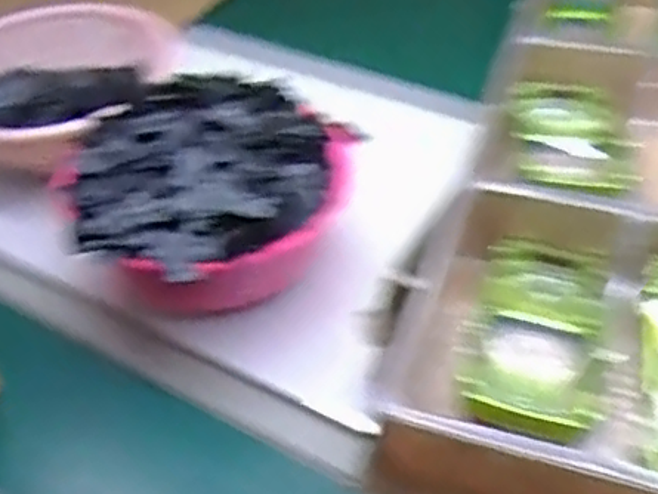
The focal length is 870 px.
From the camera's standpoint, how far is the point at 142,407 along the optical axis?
1.738ft

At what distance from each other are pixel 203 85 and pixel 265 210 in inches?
6.81

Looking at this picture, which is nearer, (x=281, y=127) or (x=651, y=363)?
(x=651, y=363)

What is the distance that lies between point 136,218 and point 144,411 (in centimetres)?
11.9

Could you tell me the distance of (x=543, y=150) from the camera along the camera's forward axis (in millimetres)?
508

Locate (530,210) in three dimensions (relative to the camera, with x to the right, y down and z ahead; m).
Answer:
(0.099, -0.018, 0.437)

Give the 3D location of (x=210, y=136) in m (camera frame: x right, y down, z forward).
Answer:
(-0.076, -0.071, 0.563)

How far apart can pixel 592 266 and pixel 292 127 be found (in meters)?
0.236

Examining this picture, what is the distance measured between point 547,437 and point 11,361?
1.185ft

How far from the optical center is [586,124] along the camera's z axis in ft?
1.738

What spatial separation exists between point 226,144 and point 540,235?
21.7 cm

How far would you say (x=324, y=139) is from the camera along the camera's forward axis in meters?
0.598

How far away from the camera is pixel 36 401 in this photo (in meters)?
0.548

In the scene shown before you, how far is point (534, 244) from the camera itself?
1.437 feet

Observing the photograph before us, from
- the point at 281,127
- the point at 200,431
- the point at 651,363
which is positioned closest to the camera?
the point at 651,363

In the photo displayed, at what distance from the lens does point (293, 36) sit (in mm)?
985

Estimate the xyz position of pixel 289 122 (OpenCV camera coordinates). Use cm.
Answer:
(-2.7, -8.5, 59.6)

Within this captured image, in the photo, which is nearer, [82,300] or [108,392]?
[108,392]

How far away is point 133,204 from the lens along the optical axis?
0.530 metres

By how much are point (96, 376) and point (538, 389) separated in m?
0.287

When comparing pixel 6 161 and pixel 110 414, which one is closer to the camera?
pixel 110 414

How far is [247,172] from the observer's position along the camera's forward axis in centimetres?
54.4

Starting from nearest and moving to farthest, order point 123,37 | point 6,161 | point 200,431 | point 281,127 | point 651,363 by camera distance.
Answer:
1. point 651,363
2. point 200,431
3. point 281,127
4. point 6,161
5. point 123,37
